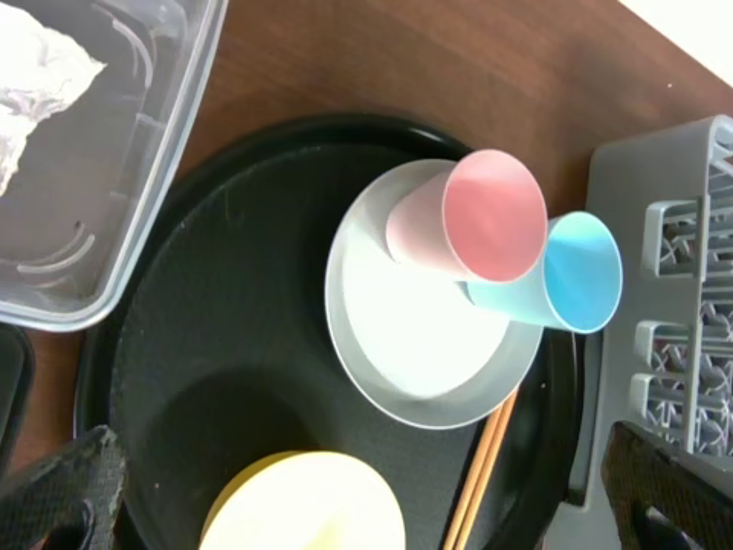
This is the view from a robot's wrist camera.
Determine which is closer to the fingertips between the small pink cup at (x=466, y=226) and the light-blue cup at (x=565, y=297). Return JSON.

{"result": "small pink cup"}

